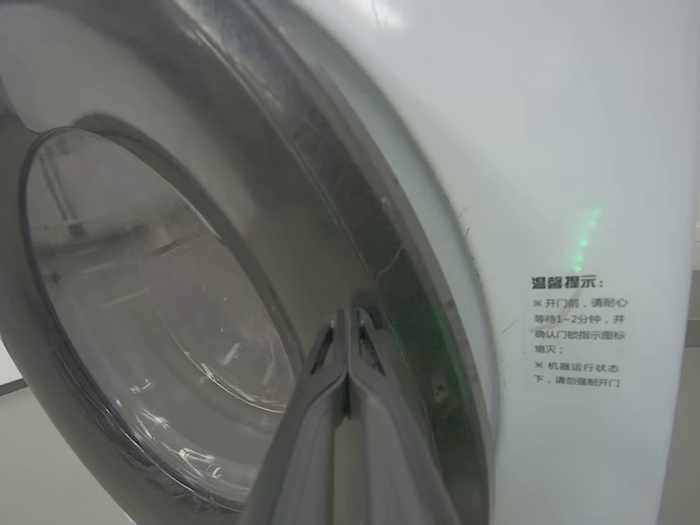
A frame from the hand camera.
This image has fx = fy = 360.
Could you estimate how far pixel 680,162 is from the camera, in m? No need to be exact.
~0.11 m

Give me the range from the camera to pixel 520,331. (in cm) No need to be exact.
~15 cm

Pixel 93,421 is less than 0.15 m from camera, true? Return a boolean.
False

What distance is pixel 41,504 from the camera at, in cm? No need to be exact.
~71 cm

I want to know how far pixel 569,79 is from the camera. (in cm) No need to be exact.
~12 cm

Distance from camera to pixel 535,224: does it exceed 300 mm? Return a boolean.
False

